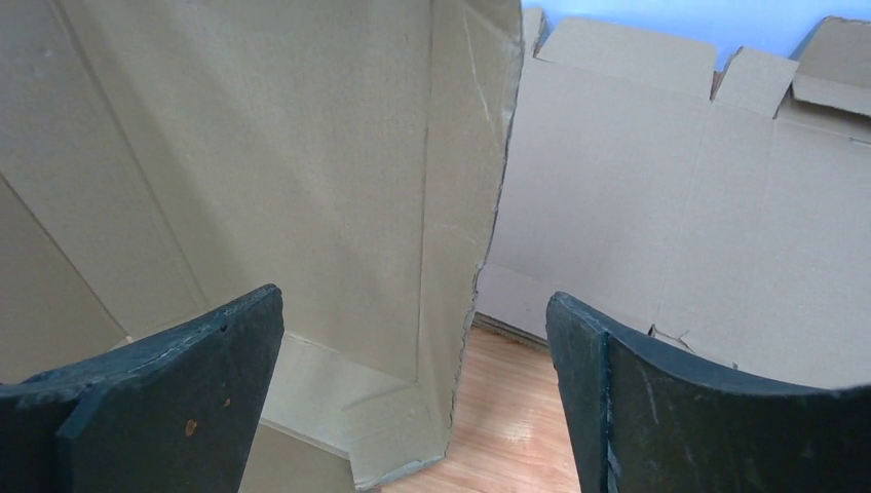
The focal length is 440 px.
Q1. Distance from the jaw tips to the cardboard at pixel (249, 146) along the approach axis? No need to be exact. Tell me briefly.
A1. 97 millimeters ahead.

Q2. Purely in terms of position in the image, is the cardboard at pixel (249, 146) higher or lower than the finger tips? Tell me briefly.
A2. The cardboard at pixel (249, 146) is higher in the image.

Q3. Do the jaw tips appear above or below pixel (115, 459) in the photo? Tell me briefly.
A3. The jaw tips appear above pixel (115, 459) in the photo.

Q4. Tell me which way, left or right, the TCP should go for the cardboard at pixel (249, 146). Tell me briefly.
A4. Looks like left.

